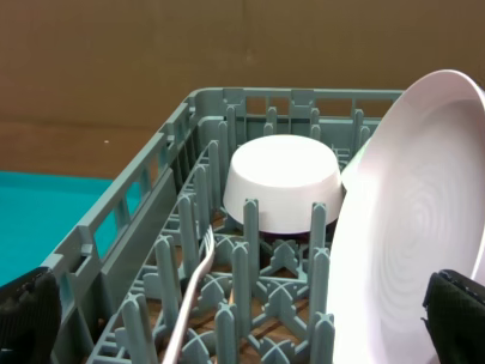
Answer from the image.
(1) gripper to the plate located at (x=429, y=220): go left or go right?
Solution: right
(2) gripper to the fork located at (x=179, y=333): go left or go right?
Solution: left
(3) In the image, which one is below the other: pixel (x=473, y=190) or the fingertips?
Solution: The fingertips
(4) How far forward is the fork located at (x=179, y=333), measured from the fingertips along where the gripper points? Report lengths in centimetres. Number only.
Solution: 11.0
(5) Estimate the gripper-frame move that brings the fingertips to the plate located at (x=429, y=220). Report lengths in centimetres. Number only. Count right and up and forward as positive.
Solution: 11.4, -7.0, 12.7
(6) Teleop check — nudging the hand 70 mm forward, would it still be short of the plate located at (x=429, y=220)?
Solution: Yes
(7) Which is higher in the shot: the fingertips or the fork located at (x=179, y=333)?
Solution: The fingertips
